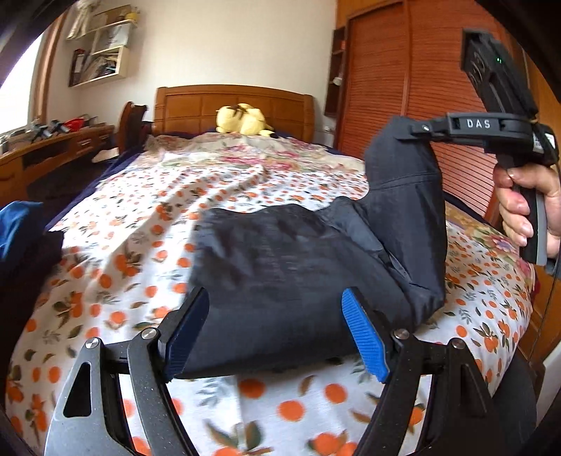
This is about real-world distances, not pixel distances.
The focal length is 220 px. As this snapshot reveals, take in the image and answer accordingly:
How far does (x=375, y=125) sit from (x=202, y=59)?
1513 millimetres

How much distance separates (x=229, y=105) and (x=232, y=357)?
187.1 centimetres

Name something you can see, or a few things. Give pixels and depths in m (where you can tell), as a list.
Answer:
- wooden wardrobe [403,87]: 0.895 m
- wooden headboard [196,105]: 1.463 m
- blue cloth [18,224]
- yellow plush toy [244,120]: 1.454 m
- dark garment [281,274]
- bed [140,217]

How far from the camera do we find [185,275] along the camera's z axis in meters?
0.268

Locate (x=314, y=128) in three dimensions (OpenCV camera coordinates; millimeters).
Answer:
(368, -1011, 1845)

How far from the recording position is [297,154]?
1317 millimetres

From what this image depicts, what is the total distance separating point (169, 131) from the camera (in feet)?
4.792

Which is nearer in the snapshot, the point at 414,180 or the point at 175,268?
the point at 414,180

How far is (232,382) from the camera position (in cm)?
14.7

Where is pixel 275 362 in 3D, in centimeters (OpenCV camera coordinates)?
(0.0, 9.4, 14.1)

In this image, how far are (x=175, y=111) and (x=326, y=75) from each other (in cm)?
147.4

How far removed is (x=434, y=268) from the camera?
19.8 centimetres

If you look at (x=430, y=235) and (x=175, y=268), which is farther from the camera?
(x=175, y=268)

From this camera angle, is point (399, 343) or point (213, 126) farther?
point (213, 126)

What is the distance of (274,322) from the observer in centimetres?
15.2

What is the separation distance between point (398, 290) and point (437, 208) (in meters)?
0.108

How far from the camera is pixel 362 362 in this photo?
0.559 feet

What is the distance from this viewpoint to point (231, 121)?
142.2 centimetres
